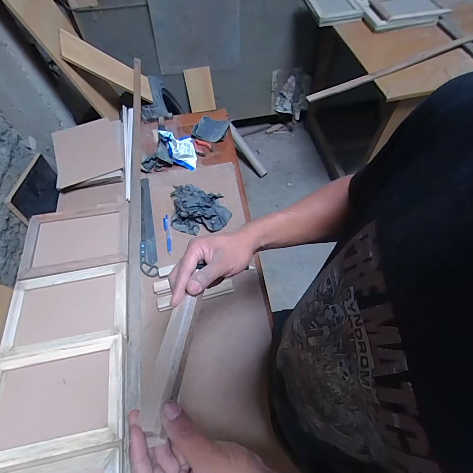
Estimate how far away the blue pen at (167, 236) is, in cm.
85.3
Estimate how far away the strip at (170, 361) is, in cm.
31.4
